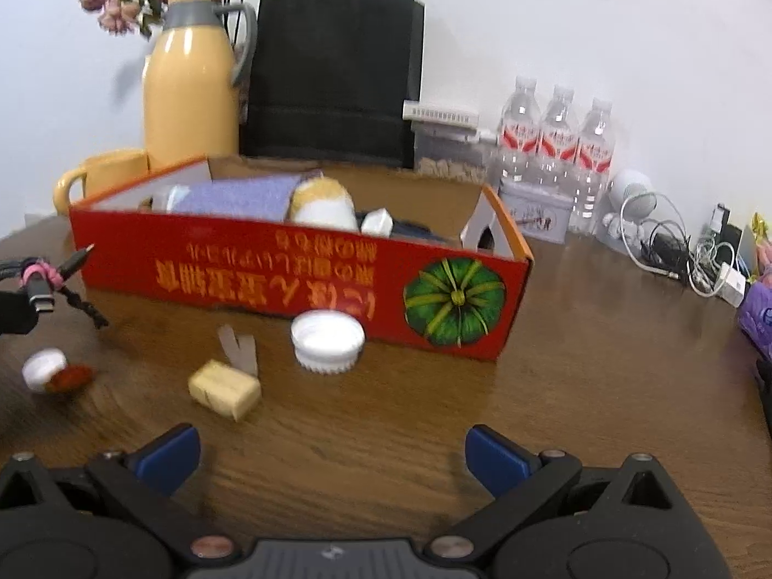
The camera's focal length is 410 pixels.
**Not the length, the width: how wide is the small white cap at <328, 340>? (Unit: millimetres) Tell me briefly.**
Probably around 39 millimetres.

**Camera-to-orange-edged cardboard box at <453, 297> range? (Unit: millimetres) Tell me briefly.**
Its depth is about 224 millimetres.

